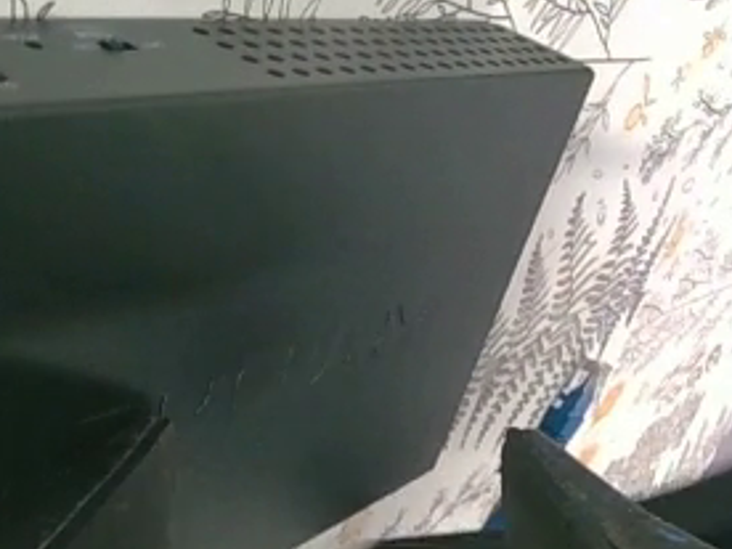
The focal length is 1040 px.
camera range to the switch located at [96, 234]: 11.8 cm.
depth reading for pixel [348, 120]: 14.8 cm.
farther object (pixel [324, 59] | pixel [415, 221]): Pixel [415, 221].
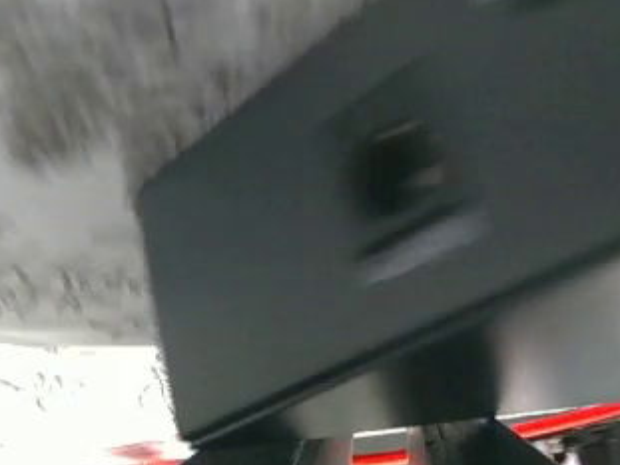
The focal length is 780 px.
camera range to pixel [96, 288]: 9.8 cm.
depth reading for pixel [619, 462]: 52.2 cm.
farther object (pixel [100, 328] | pixel [6, 232]): Pixel [100, 328].
